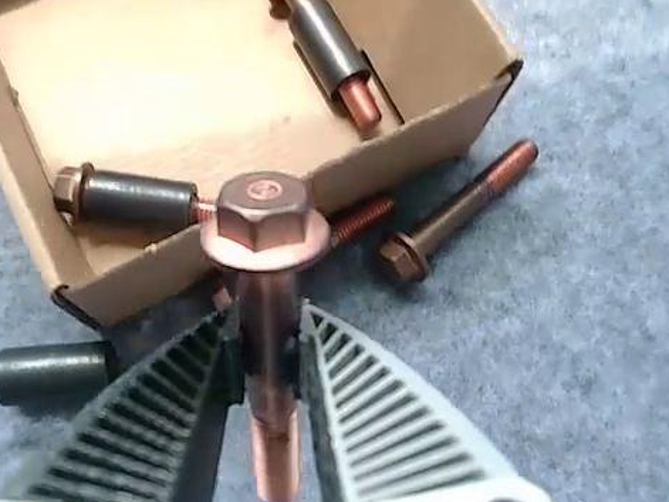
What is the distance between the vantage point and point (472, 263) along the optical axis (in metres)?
0.231

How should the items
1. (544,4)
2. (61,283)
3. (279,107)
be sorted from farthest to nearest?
1. (544,4)
2. (279,107)
3. (61,283)

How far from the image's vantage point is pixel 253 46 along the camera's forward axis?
0.246m

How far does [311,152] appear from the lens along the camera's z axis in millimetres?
235

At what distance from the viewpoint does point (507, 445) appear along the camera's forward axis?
8.42 inches

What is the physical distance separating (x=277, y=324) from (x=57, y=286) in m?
0.075

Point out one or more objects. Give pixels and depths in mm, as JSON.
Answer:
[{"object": "cardboard box", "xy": [165, 71], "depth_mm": 239}, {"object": "copper bolt", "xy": [260, 313], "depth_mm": 118}]

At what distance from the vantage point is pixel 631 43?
263mm

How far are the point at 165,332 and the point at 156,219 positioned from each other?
0.125ft

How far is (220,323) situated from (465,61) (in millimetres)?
127

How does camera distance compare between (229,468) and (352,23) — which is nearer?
(229,468)

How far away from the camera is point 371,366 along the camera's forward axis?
0.364ft

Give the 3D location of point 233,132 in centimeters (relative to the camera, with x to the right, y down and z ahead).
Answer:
(-3.7, -4.4, 23.5)

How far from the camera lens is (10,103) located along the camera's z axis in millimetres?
222

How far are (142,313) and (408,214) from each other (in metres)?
0.100

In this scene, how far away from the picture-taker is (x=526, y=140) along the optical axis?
0.786 ft

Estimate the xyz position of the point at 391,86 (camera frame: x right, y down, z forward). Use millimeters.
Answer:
(21, -61, 237)

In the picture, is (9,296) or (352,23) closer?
(9,296)
